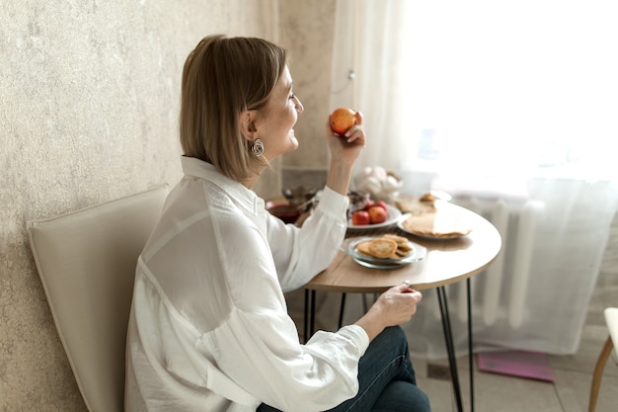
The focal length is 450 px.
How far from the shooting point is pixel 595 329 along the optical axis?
1.95m

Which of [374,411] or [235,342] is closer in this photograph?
[235,342]

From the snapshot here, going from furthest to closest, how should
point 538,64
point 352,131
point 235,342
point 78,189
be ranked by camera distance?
1. point 538,64
2. point 352,131
3. point 78,189
4. point 235,342

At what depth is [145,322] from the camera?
2.61ft

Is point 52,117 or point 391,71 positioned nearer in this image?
point 52,117

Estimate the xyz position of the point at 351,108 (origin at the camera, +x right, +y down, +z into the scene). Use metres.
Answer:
(0.19, -0.43, 1.97)

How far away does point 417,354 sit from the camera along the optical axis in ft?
6.82

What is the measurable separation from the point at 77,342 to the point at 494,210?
1.59m

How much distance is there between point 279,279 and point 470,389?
100cm

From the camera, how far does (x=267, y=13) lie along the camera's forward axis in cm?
202

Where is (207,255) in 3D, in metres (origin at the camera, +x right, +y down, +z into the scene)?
(-0.17, 0.08, 0.76)

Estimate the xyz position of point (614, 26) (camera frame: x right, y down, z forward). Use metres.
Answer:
(1.10, -0.65, 1.60)

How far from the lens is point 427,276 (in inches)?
44.8

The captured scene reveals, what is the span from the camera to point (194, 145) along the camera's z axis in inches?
36.3

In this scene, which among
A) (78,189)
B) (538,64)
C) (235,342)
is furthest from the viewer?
(538,64)

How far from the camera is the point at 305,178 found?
2.20 meters

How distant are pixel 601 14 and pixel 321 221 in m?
1.31

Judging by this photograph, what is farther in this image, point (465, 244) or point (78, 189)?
point (465, 244)

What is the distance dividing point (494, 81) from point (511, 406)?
4.20 feet

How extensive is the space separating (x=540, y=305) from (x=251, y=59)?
168 cm

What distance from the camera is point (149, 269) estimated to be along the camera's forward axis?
0.79 m

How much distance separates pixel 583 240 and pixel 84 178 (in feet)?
5.98

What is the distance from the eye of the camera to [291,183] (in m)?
2.23
